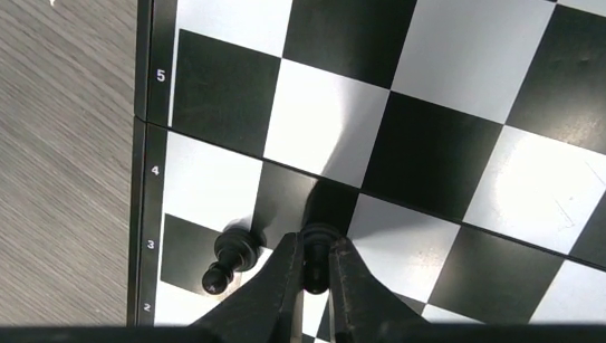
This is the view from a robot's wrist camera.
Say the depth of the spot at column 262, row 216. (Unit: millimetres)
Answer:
around 160 millimetres
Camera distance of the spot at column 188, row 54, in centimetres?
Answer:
around 14.4 centimetres
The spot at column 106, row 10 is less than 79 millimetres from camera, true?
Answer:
no
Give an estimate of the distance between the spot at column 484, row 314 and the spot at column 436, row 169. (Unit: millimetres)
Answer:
around 53 millimetres
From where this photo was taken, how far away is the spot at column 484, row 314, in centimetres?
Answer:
around 15.1 centimetres
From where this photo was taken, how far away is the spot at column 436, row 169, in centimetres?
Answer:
around 13.6 centimetres
